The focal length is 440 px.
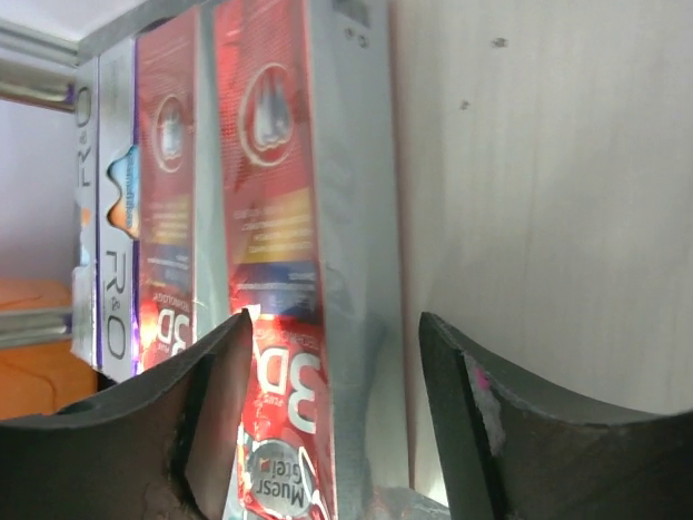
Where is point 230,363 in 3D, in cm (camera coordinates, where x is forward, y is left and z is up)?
(12.0, 3.2, -2.9)

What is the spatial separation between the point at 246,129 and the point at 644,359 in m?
0.141

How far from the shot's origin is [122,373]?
23.9 cm

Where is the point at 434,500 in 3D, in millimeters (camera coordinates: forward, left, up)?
(155, -32, -86)

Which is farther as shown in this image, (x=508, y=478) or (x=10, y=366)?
(x=10, y=366)

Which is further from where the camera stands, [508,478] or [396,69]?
[396,69]

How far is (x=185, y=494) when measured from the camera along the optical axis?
0.084 meters

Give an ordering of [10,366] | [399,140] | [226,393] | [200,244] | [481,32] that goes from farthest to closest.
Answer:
1. [10,366]
2. [200,244]
3. [399,140]
4. [481,32]
5. [226,393]

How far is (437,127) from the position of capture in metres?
0.150

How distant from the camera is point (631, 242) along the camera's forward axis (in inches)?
4.44

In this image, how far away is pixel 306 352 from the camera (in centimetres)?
14.1

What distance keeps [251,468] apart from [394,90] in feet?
0.497

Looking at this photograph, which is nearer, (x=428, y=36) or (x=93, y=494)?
(x=93, y=494)

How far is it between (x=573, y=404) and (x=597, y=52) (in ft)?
0.314

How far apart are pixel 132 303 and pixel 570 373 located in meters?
0.205

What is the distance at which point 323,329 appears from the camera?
5.34 inches

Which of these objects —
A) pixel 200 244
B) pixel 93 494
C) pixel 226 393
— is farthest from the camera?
pixel 200 244

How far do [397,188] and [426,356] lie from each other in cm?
6.1

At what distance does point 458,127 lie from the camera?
0.474 feet

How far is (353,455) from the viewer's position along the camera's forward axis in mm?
140

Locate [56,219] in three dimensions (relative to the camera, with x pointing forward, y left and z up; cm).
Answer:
(64.9, 44.1, 6.1)

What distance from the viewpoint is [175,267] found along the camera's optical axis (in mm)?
196

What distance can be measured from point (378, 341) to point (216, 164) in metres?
0.094
